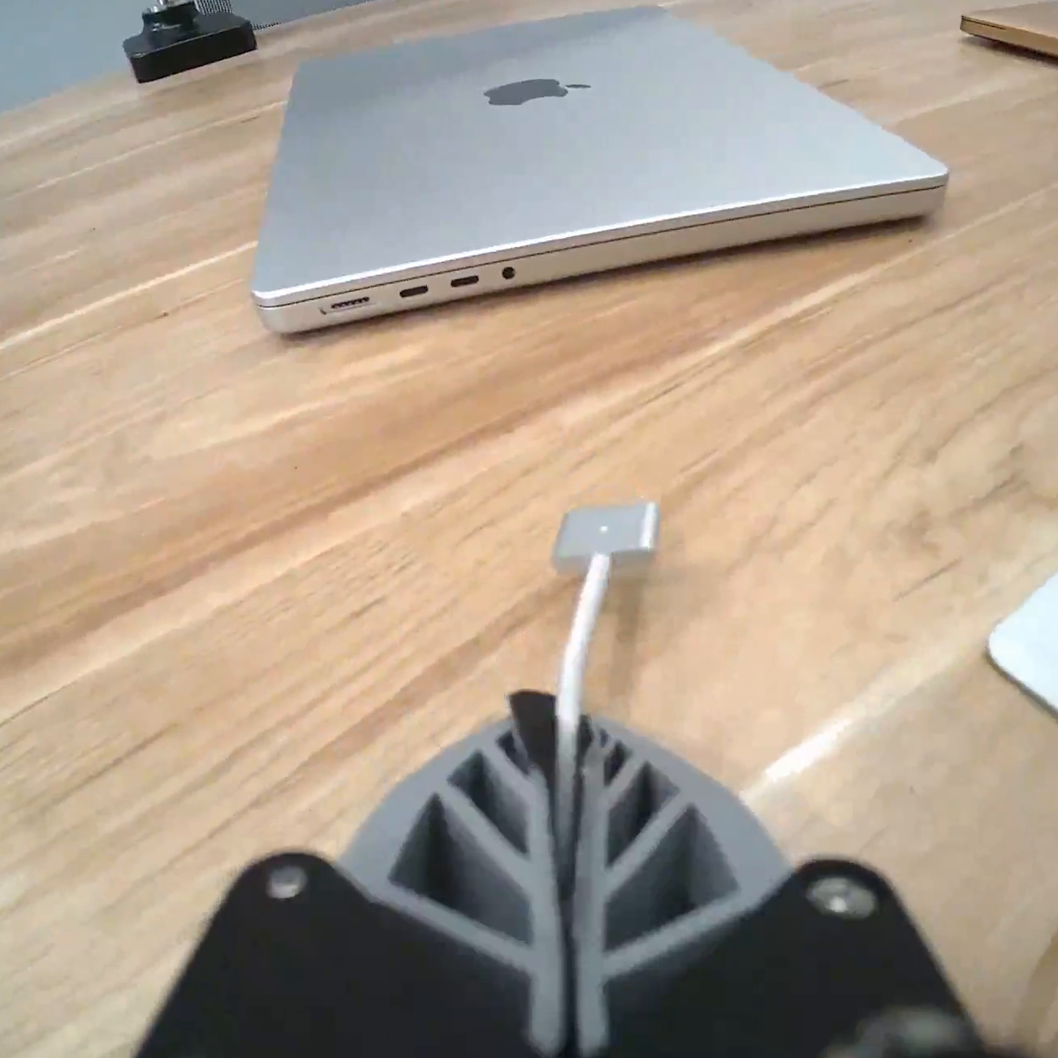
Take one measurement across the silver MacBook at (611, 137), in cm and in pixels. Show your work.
Physical size ≈ 21.6 cm
Endpoints: (267, 203), (828, 97)
Size in the image = √((828 − 267)² + (203 − 97)²) = 571 px
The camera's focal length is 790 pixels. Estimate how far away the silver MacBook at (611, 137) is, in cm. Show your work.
Depth = focal length × physical size / size in the image = 790 × 21.6 / 571 = 29.9 cm
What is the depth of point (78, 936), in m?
0.11
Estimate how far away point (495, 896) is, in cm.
7.9
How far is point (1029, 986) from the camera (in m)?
0.09
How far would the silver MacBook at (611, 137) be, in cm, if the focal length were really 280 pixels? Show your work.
Depth = focal length × physical size / size in the image = 280 × 21.6 / 571 = 10.6 cm
